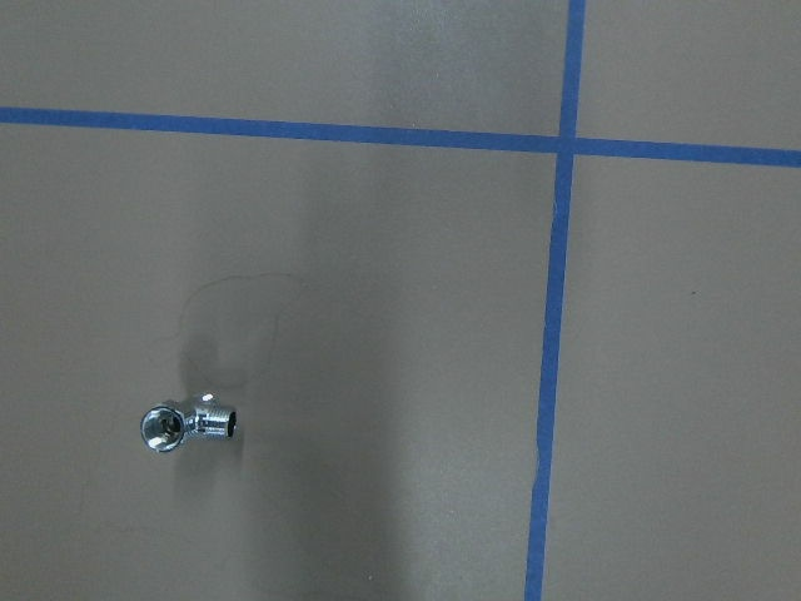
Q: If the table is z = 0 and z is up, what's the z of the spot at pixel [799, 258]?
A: Approx. 0.0 inches.
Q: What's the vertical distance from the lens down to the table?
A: Approx. 14.1 inches.
